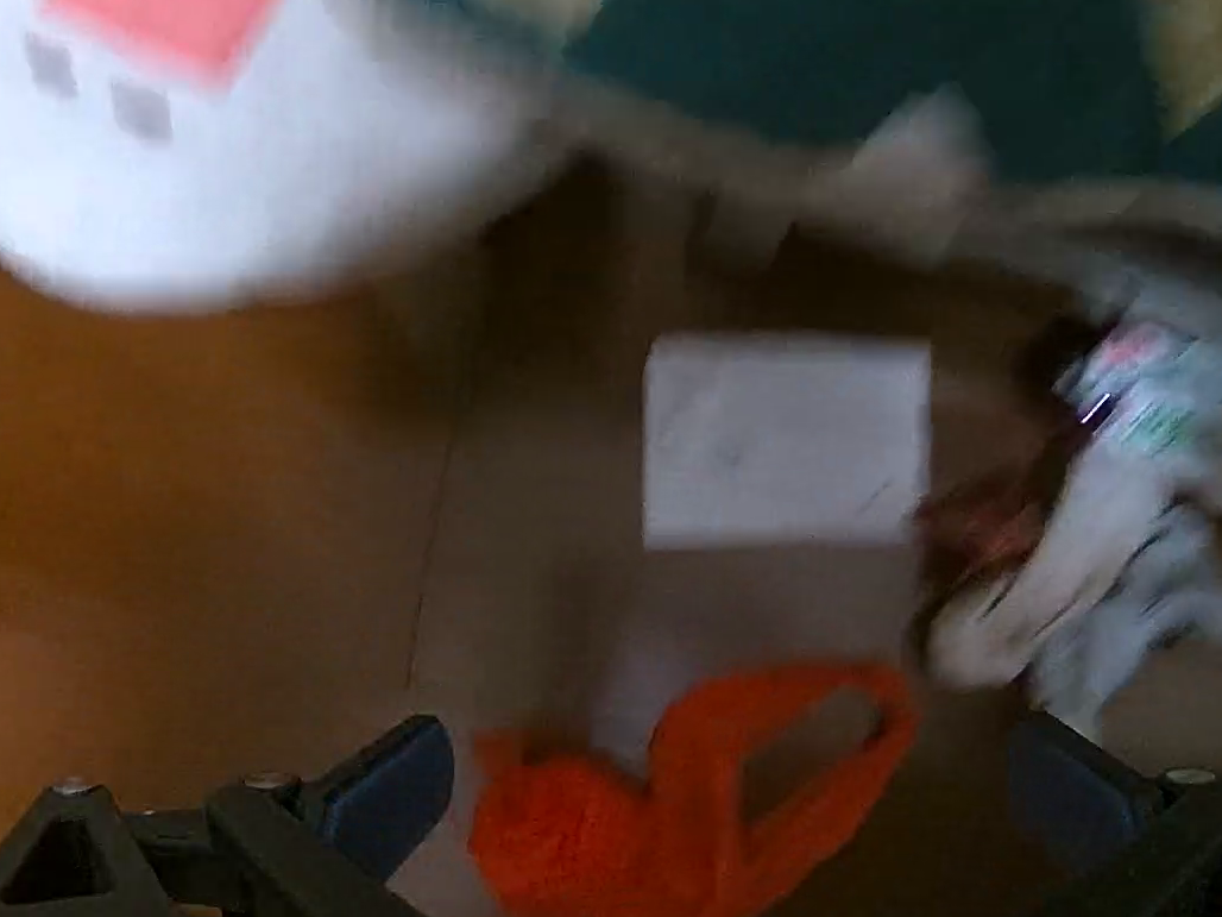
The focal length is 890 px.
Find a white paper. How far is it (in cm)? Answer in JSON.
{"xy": [776, 441], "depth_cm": 38.5}
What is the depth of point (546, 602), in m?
0.37
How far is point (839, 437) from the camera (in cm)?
38.9
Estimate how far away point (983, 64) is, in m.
0.14
